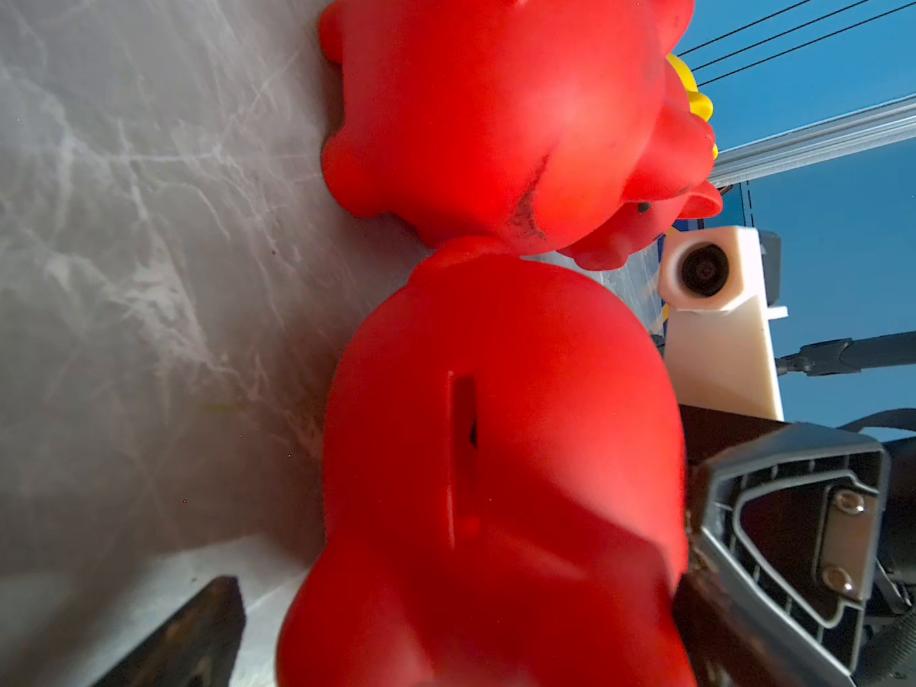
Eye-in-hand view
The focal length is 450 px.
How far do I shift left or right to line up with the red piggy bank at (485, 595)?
0.2 in right
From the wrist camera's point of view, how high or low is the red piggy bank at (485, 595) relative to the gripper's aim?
0.5 in up
